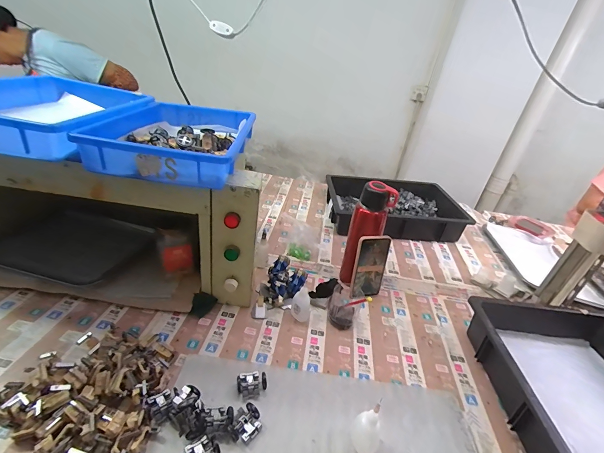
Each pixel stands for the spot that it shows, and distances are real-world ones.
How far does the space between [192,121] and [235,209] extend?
34.0cm

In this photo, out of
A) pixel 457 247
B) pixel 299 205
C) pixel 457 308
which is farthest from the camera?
pixel 299 205

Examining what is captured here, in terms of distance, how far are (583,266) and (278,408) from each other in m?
0.744

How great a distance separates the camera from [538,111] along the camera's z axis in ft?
5.633

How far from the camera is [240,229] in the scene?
0.572m

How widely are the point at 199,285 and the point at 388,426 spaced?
439 millimetres

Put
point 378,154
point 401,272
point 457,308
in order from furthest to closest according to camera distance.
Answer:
point 378,154 → point 401,272 → point 457,308

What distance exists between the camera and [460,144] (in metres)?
1.903

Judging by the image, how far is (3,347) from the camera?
1.667 feet

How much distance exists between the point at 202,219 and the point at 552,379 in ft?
2.419

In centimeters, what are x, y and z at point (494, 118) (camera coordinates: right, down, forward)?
(113.3, -63.4, 179.7)

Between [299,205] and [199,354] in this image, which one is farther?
[299,205]

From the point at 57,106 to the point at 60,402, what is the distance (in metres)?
0.583

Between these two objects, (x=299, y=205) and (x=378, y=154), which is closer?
(x=299, y=205)

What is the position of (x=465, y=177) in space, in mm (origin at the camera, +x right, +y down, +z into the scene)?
(1062, -319, 1982)

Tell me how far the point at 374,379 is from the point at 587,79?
2662 mm

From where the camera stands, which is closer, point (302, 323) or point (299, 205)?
point (302, 323)

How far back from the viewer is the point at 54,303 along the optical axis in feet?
1.948

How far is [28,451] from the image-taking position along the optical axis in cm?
39.3

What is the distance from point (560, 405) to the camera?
547mm

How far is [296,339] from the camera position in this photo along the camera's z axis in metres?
0.610

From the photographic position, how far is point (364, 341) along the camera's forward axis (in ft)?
2.060

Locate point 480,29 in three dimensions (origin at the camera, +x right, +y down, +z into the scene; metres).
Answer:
(0.909, -1.004, 1.560)
